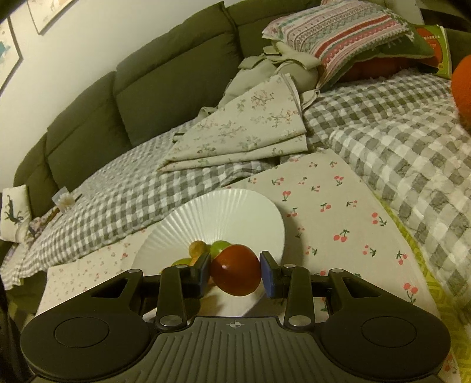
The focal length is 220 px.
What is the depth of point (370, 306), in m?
0.057
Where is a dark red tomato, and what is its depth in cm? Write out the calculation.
Location: (236, 272)
Edges: (219, 253), (255, 289)
Apparent size = √((255 - 219)² + (289 - 253)²) = 51 px
True size ≈ 3.1 cm
Distance from the camera = focal length · true size / apparent size = 220 · 3.1 / 51 = 13.4 cm
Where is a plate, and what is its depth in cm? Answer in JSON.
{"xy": [234, 216], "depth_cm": 28.7}
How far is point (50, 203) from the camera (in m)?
0.952
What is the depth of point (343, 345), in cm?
4.3
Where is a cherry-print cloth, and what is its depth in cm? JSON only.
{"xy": [336, 224], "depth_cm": 21.6}
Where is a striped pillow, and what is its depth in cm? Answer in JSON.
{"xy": [337, 31], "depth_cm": 33.4}
